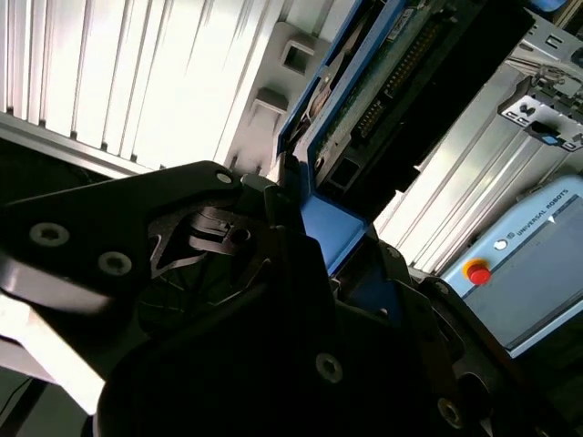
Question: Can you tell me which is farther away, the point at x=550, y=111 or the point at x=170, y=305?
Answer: the point at x=170, y=305

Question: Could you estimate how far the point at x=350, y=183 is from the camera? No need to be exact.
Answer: 129 millimetres

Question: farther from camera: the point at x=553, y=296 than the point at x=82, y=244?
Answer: yes

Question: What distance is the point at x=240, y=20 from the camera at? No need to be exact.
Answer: 396 millimetres

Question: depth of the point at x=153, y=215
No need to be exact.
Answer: 85 millimetres

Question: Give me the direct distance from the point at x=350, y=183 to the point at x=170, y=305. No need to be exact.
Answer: 1754 millimetres

